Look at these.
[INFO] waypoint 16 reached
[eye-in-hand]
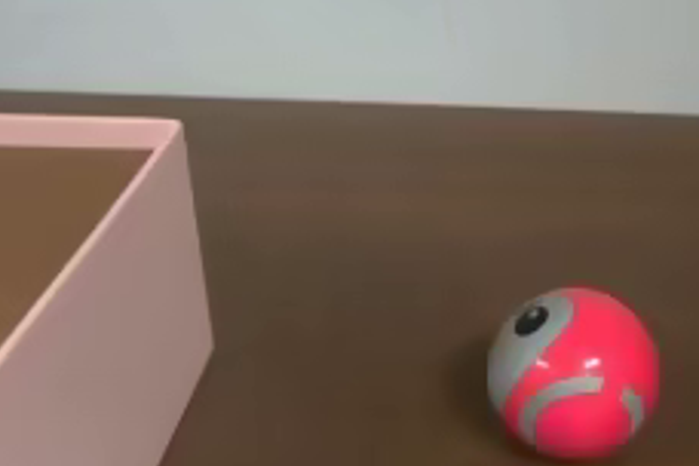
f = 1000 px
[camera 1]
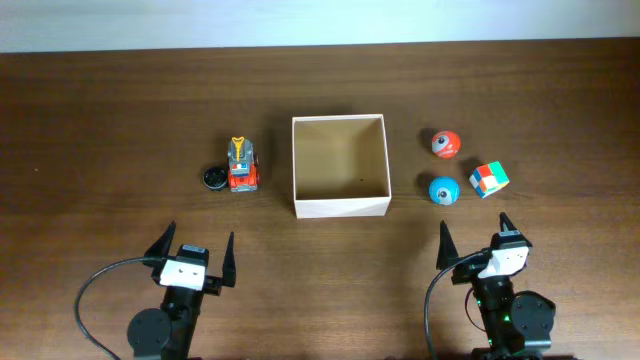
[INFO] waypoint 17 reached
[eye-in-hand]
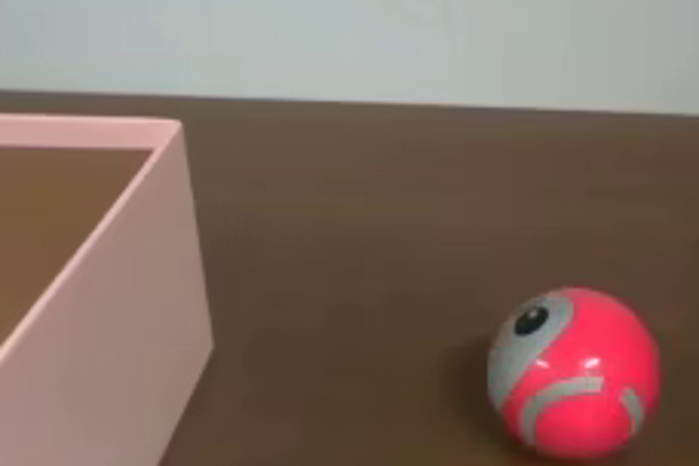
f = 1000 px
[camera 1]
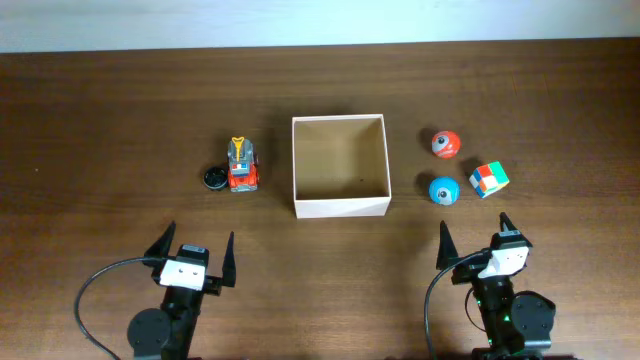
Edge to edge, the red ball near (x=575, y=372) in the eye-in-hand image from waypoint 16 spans 5.7 cm.
